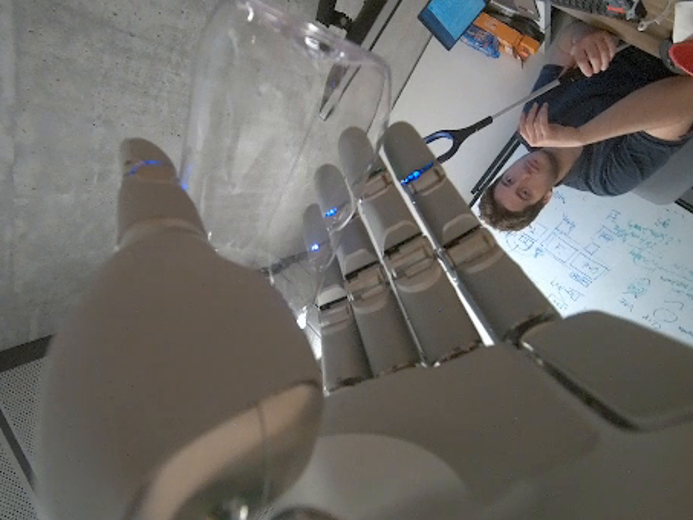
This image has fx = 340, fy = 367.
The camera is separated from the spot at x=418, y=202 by 12.1 cm.
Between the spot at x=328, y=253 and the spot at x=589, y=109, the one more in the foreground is the spot at x=328, y=253.
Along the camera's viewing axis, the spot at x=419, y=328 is 10.3 cm out.
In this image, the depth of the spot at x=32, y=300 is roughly 105.6 cm.
